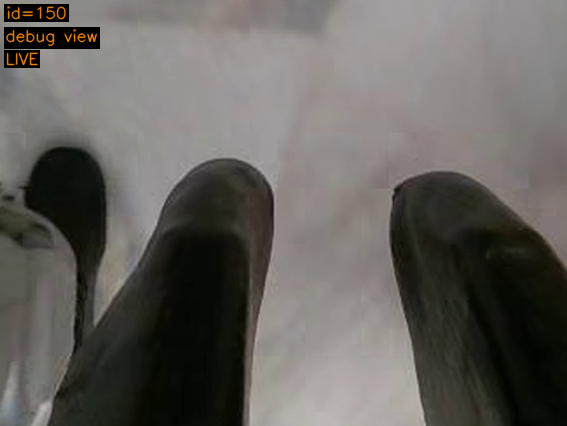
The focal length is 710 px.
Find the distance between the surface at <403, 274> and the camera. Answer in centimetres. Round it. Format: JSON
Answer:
{"estimate_cm": 10}
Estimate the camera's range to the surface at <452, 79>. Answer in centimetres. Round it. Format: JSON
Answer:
{"estimate_cm": 68}
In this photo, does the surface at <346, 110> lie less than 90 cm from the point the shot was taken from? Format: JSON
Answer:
{"estimate": true}
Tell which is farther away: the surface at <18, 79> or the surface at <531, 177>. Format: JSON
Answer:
{"estimate": "surface at <531, 177>"}
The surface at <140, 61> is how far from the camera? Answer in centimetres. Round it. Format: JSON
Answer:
{"estimate_cm": 62}
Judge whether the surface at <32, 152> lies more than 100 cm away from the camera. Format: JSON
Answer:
{"estimate": false}
